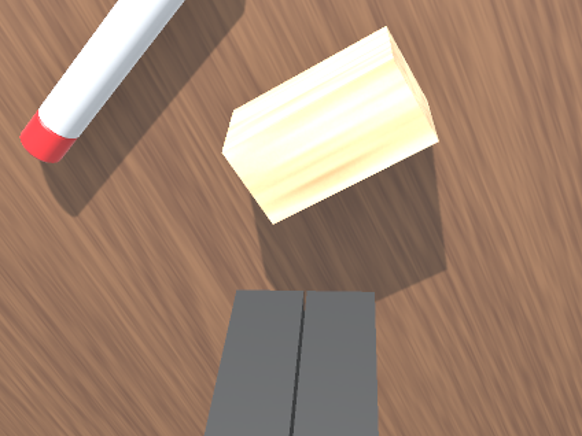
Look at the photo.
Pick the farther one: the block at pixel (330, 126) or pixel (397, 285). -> Pixel (397, 285).
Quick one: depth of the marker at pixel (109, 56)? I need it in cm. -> Around 24.0 cm.
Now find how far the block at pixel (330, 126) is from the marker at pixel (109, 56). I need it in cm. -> Around 7.1 cm.
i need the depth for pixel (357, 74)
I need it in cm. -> Around 22.5 cm.
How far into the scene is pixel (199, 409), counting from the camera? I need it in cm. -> Around 33.4 cm.
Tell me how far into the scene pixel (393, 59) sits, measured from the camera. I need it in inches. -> Around 8.6 in.
